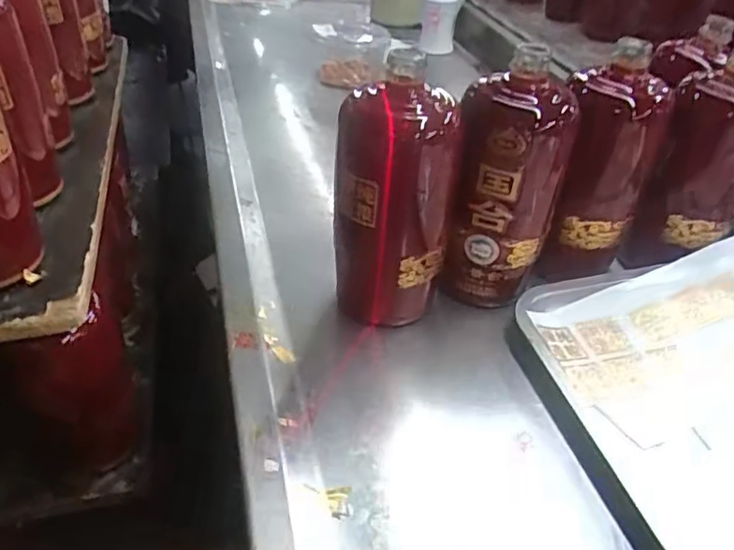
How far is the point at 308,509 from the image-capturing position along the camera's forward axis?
34.6 centimetres

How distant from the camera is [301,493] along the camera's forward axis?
1.156ft

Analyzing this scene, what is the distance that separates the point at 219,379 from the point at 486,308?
68.2 cm

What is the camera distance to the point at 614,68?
47.5cm

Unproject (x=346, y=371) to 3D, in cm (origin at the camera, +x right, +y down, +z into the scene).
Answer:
(-1.4, 6.7, 43.4)

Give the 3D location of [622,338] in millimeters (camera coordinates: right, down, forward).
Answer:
(193, 48, 473)

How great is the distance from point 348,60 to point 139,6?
75.1 cm

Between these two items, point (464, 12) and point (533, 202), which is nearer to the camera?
point (533, 202)

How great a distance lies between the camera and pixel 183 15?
3.825 ft

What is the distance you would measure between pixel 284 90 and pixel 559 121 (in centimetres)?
143.9

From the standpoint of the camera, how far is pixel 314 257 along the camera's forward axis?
1684 mm

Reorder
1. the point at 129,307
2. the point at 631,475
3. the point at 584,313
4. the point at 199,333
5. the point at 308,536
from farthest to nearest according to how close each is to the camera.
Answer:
the point at 199,333
the point at 129,307
the point at 584,313
the point at 631,475
the point at 308,536

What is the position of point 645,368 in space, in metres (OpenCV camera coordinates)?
(0.204, 0.068, 0.457)

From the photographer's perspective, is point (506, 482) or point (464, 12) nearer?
point (506, 482)

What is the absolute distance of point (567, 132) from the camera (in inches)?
17.12

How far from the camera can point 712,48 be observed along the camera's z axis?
1.850ft

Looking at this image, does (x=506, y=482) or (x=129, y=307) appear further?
(x=129, y=307)

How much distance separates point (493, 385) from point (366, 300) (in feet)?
0.367

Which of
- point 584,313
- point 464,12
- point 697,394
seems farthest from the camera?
point 464,12

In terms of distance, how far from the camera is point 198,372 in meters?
1.057

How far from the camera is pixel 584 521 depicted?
361 millimetres

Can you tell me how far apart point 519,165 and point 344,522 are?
25.0cm

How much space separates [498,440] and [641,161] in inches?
10.14
